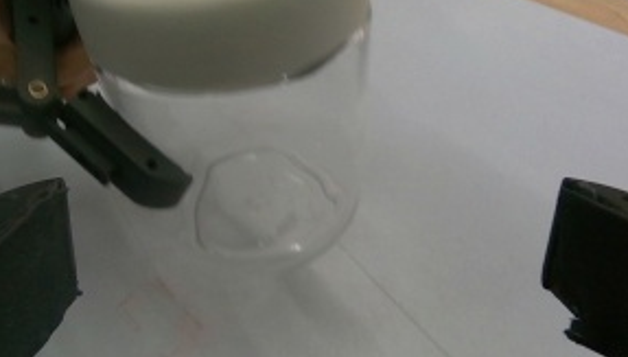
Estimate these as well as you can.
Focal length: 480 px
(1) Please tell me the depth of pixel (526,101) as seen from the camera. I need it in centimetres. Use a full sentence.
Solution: Along the camera's viewing axis, pixel (526,101) is 34.6cm out.
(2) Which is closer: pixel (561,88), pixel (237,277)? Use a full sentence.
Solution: Of the two, pixel (561,88) and pixel (237,277), the one nearest the camera is pixel (237,277).
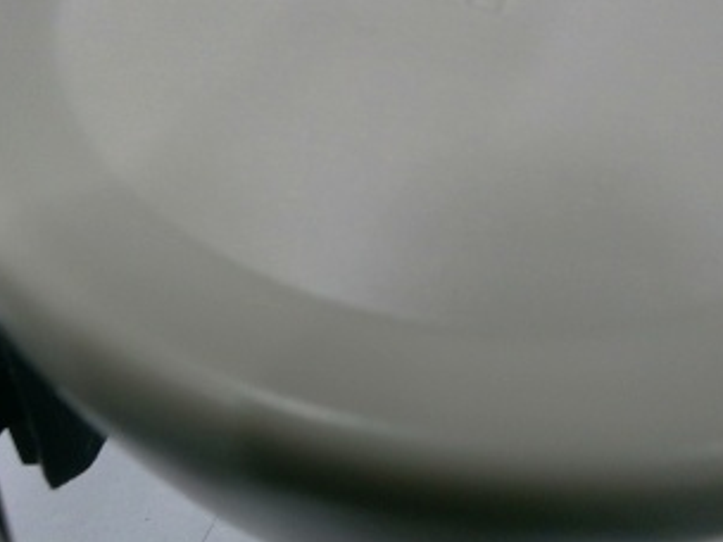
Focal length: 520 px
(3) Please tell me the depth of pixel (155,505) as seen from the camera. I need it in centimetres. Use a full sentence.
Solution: Along the camera's viewing axis, pixel (155,505) is 18.3cm out.
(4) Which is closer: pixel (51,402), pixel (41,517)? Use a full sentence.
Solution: Of the two, pixel (51,402) and pixel (41,517), the one nearest the camera is pixel (51,402).
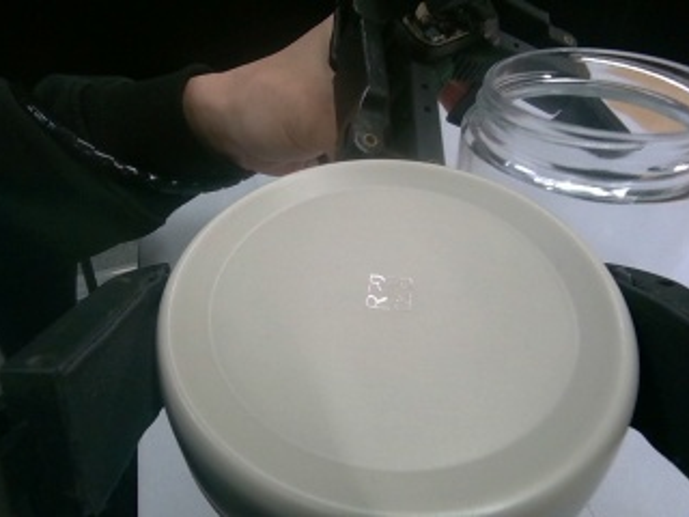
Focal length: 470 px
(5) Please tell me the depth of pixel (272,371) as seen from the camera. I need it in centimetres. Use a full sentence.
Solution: Along the camera's viewing axis, pixel (272,371) is 7.0cm out.
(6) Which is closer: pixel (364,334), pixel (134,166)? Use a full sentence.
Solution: Of the two, pixel (364,334) and pixel (134,166), the one nearest the camera is pixel (364,334).
